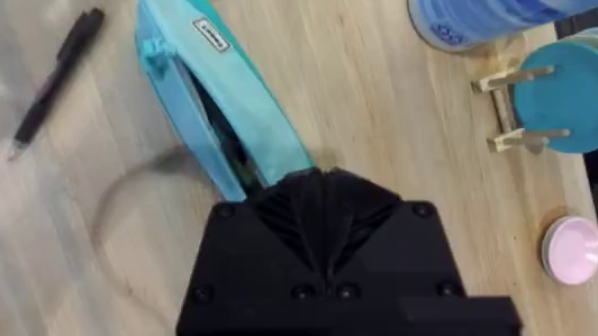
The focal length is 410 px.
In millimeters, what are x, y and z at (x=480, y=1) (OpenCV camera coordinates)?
(149, -137, 324)

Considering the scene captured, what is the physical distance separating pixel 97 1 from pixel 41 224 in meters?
0.20

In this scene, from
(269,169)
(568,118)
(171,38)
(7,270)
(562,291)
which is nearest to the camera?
(171,38)

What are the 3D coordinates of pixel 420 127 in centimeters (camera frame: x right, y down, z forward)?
(13.2, -4.4, 43.7)

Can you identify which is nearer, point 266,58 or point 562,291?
point 266,58

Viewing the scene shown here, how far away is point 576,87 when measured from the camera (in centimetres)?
38.1

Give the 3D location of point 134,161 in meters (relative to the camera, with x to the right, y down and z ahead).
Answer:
(-0.147, -0.006, 0.377)

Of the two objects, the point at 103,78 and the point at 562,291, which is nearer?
the point at 103,78

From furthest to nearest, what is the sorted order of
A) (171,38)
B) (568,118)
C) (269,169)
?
1. (568,118)
2. (269,169)
3. (171,38)

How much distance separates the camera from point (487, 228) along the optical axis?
0.46m

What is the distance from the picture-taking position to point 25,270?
365mm

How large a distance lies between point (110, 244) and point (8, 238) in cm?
7.9

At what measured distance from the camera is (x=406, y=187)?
43.8cm

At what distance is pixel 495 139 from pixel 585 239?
172 millimetres

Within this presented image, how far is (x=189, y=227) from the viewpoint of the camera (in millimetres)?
392

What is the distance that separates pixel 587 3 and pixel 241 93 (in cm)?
25.5

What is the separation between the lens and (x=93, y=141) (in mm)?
369

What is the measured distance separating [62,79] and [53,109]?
1.07 inches

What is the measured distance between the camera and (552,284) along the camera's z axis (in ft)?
1.60

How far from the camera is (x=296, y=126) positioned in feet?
1.33

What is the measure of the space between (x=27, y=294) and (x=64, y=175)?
0.10 m

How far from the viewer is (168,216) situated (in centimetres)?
38.7
